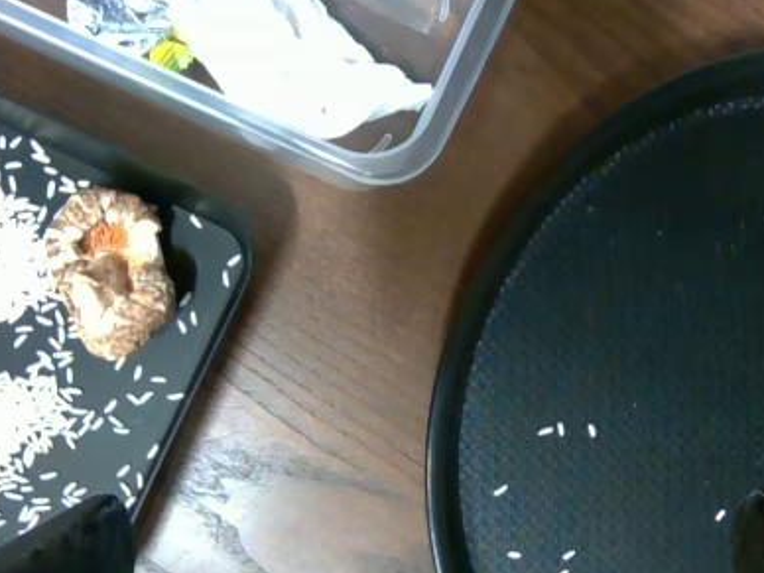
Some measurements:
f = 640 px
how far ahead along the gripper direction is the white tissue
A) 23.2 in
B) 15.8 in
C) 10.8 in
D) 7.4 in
D)

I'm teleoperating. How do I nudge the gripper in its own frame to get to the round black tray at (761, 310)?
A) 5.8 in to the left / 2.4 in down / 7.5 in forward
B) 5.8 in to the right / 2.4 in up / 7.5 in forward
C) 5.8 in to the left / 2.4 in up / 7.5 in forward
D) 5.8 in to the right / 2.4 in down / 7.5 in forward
D)

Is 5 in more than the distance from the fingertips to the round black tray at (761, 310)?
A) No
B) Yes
A)

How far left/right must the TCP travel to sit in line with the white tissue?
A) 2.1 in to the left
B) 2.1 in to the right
A)

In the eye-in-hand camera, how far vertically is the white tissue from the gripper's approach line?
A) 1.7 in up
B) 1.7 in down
A)

